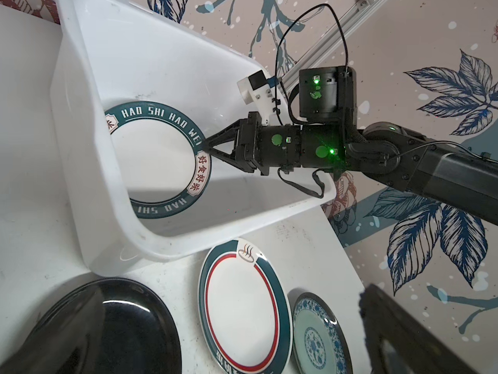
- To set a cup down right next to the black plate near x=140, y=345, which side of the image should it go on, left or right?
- Left.
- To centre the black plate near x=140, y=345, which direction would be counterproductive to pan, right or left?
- Right.
